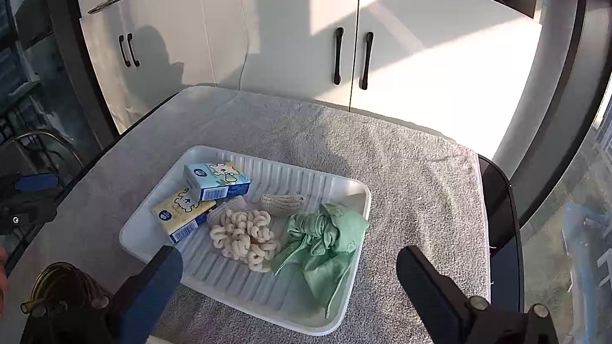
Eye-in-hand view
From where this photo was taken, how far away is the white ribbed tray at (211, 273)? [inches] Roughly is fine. 11
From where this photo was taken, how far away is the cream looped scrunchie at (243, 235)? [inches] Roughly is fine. 10
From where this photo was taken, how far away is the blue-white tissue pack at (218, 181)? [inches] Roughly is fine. 12
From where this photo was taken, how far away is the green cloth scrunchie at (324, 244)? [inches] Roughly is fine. 10
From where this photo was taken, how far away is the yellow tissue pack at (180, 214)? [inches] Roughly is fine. 12
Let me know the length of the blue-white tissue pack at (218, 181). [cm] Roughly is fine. 8
